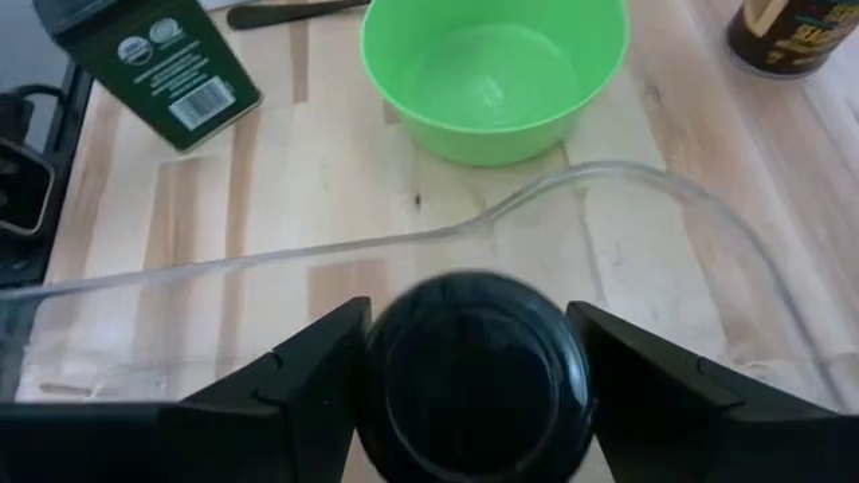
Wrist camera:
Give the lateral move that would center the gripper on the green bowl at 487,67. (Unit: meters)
0.021 meters to the right.

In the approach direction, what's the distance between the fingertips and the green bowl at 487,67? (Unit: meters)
0.166 meters.

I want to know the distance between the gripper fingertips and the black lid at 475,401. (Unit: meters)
0.033 meters.

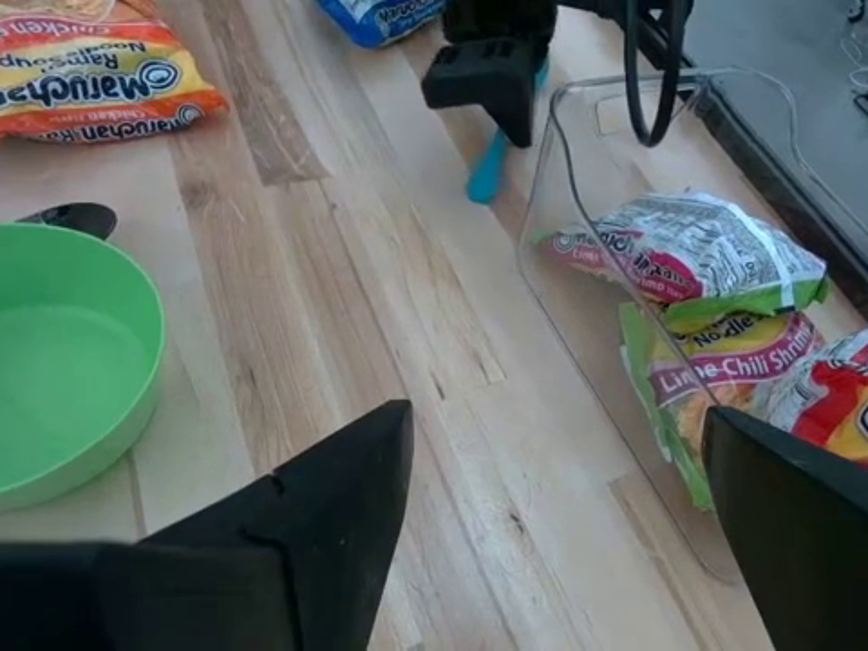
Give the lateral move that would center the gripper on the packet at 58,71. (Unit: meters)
0.249 meters to the left.

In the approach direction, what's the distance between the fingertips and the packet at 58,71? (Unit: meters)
0.242 meters.

